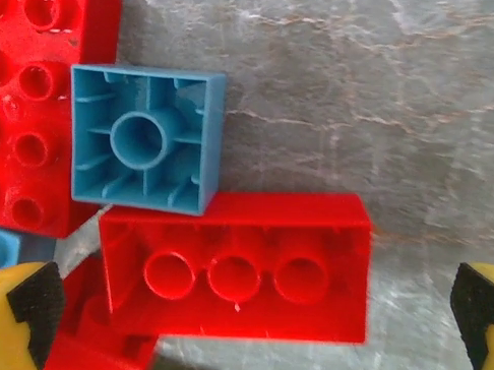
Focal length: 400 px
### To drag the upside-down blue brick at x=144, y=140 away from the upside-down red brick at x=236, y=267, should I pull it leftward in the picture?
yes

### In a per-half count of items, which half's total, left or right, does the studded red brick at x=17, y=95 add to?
left

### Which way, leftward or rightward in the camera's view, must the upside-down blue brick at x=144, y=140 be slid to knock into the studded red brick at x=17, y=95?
leftward

